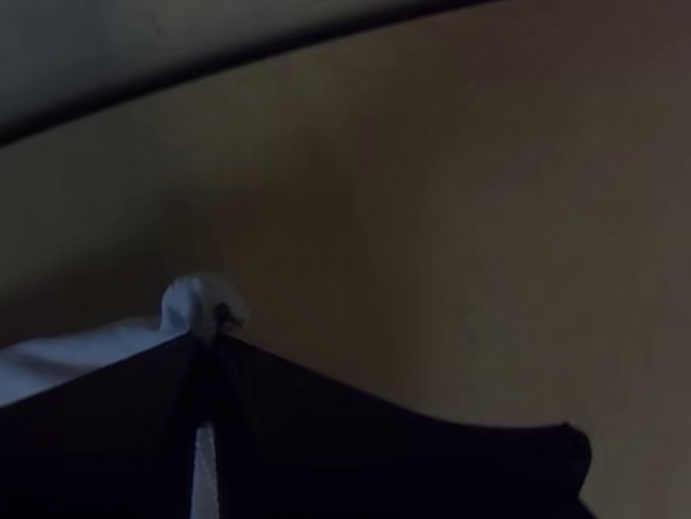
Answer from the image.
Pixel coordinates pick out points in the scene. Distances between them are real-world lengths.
How far apart, point to point, are the spot at pixel 489,36 and the spot at pixel 466,55? A rough figure will do. Spell it out.
=> fourteen millimetres
At what distance from the camera does the spot at pixel 610,279 appear? A rough figure will do. Spell it out.
=> one hundred seventy millimetres
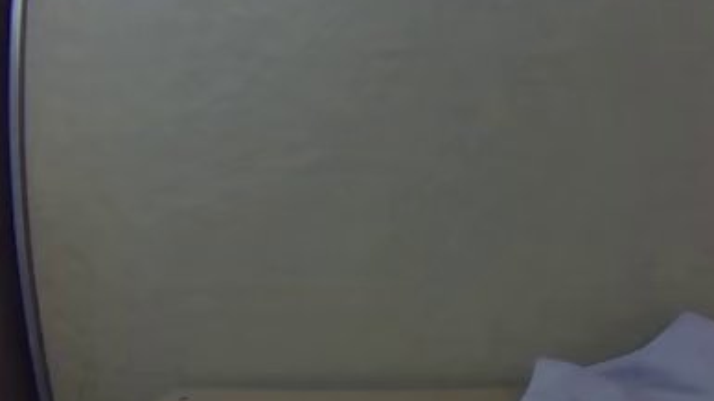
How far apart, point to point, are the spot at pixel 129,223 and the spot at pixel 311,322? A rough figure will do. Spell it out.
=> two hundred three millimetres
At what distance from the camera does the spot at pixel 89,175 appear? A rough figure will do. Spell it out.
=> five hundred ninety-five millimetres
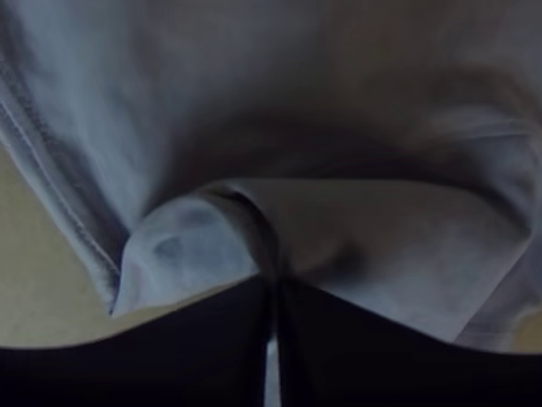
How far apart, point to point, are the spot at pixel 234,95 and the spot at pixel 520,161? A rough figure will do. Spell it out.
=> one hundred ten millimetres
At what distance from the camera does the spot at pixel 460,138 appear? A rough figure will do. Spell it out.
=> one hundred forty-six millimetres
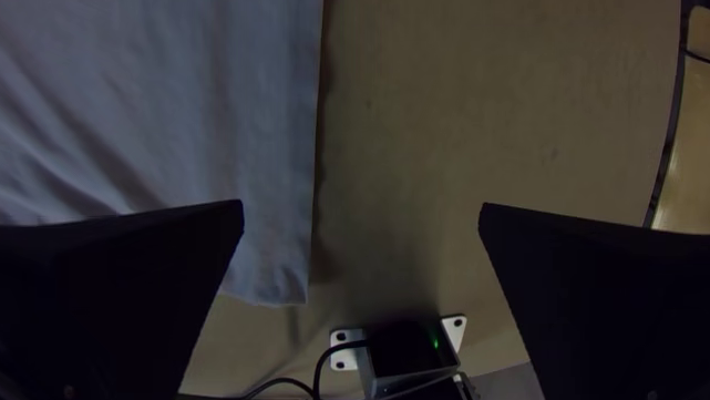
How far apart, point to point, are the spot at pixel 192,298 and the spot at pixel 387,224? A rough figure will do. Spell it out.
=> one hundred eighty-six millimetres
At what distance from the camera does the spot at pixel 462,252 appear? A rough figure will do. Spell it out.
=> two hundred eighty-one millimetres
